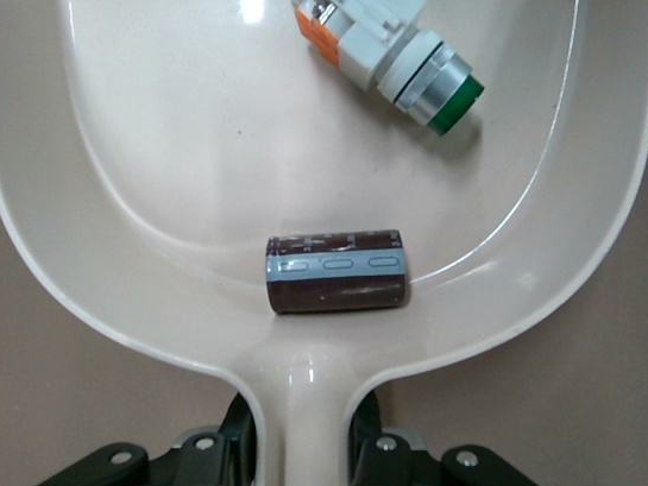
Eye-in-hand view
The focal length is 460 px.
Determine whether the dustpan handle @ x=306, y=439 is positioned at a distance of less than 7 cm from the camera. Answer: No
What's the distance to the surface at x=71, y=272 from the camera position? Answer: 15.3 cm
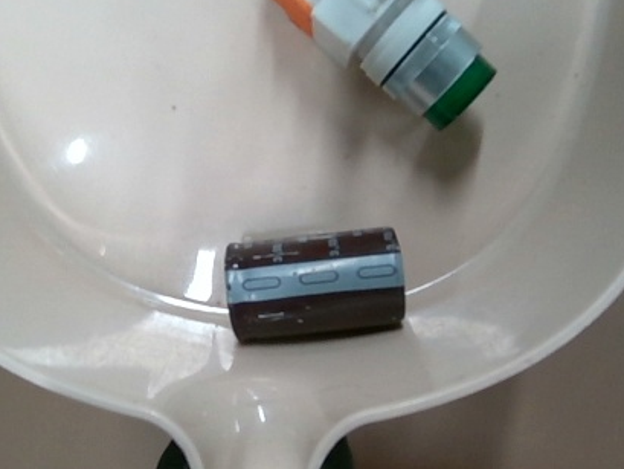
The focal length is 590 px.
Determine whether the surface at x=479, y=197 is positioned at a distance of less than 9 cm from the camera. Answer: No
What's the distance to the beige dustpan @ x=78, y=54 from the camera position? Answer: 19.6 cm
